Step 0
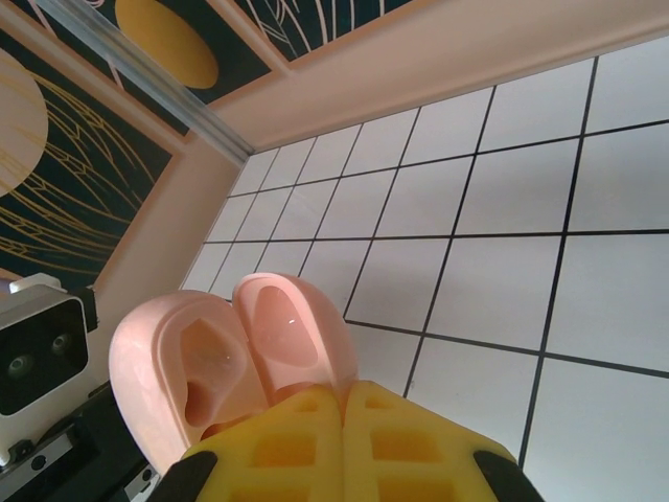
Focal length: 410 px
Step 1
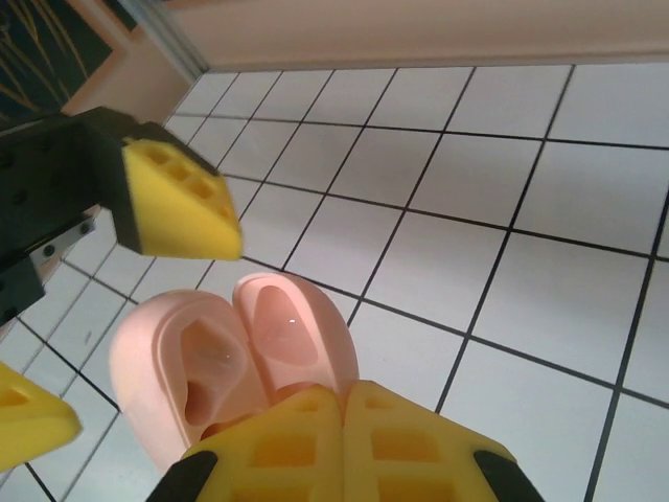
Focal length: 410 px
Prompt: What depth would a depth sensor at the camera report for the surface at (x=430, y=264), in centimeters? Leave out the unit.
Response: 36

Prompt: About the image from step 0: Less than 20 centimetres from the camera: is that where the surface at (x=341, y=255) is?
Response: no

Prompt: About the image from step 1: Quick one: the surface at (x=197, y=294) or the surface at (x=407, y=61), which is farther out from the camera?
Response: surface at (x=407, y=61)

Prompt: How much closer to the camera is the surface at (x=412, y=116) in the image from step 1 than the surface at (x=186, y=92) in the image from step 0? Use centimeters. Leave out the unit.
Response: 30

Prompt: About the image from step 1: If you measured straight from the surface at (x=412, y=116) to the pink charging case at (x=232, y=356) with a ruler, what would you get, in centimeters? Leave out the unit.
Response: 43

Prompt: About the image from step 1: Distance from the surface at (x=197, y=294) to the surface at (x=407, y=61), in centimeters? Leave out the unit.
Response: 52

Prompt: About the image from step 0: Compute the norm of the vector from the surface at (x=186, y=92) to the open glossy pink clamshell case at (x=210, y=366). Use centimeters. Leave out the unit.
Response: 80

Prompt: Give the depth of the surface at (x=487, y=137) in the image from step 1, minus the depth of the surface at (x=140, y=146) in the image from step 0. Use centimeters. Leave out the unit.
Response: -34

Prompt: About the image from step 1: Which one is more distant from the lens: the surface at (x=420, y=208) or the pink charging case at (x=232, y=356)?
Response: surface at (x=420, y=208)

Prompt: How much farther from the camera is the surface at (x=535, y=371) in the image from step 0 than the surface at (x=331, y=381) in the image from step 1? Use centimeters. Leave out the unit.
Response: 21

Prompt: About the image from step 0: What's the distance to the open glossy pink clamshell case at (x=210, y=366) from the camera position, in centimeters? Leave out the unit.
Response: 8

